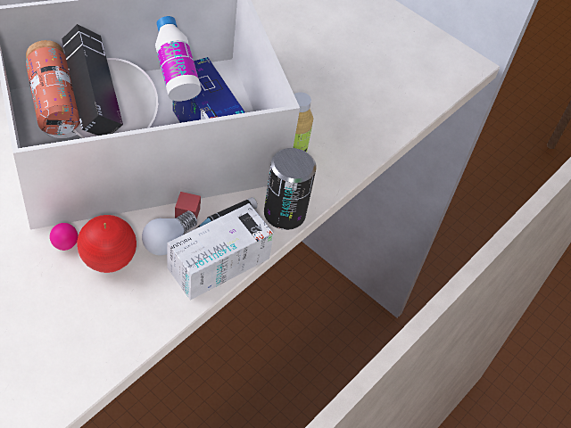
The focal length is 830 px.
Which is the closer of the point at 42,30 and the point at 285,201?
the point at 285,201

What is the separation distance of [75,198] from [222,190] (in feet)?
0.744

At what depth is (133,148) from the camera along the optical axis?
45.15 inches

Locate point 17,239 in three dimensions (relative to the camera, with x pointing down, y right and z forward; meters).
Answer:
(0.037, -0.390, 1.202)

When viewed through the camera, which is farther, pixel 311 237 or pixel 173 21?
pixel 311 237

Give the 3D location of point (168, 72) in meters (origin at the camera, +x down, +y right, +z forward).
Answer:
(-0.212, -0.176, 1.239)

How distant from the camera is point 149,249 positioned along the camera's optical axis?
118.5 cm

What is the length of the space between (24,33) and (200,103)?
0.995ft

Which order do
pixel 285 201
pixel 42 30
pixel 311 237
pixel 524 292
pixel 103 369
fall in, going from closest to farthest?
pixel 103 369, pixel 285 201, pixel 42 30, pixel 524 292, pixel 311 237

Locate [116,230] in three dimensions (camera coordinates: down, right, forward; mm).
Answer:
(23, -234, 1141)

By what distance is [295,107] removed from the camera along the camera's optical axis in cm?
119.0

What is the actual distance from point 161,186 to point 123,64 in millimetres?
209

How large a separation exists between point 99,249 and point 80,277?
0.238 feet

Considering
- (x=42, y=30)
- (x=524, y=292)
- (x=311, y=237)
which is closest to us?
(x=42, y=30)

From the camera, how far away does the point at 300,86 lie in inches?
57.61

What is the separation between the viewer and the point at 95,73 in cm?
119.2

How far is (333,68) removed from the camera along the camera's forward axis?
150.1cm

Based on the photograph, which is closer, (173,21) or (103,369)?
(103,369)

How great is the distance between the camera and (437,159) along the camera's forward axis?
1.815m

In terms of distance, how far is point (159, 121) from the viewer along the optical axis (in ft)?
4.494

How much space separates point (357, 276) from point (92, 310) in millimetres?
1252

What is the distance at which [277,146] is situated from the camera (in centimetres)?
124.4

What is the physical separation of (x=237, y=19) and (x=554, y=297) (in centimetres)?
142.7
